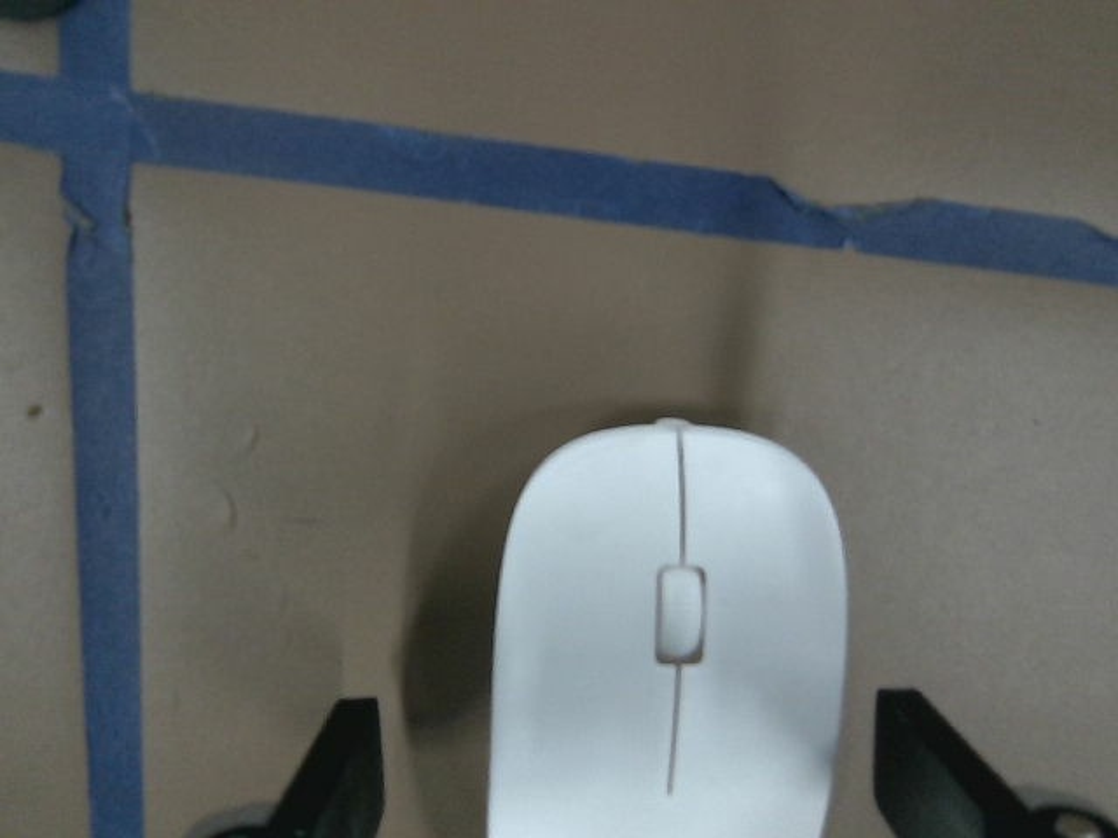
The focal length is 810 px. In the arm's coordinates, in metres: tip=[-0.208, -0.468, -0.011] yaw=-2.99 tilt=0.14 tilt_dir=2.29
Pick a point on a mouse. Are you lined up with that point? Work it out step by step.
Mouse: at (669, 636)
Where the gripper would land: (622, 711)
Error right in the picture ≈ 0.004 m
Error up in the picture ≈ 0.031 m
Picture right, in the arm's axes = (cos(yaw), sin(yaw)) = (cos(-2.99), sin(-2.99)) = (-0.989, -0.151)
Picture up, in the arm's axes = (-sin(yaw), cos(yaw)) = (0.151, -0.989)
Move = error right * picture right + error up * picture up = 0.004 * (-0.989, -0.151) + 0.031 * (0.151, -0.989) = (0.001, -0.031) m
Goal = tip + move = (-0.208, -0.468) + (0.001, -0.031) = (-0.207, -0.499) m
Distance to move = sqrt(0.001^2 + (-0.031)^2) = 0.031 m
Lined up (within 0.02 m)? 0.031 >= 0.02, so no
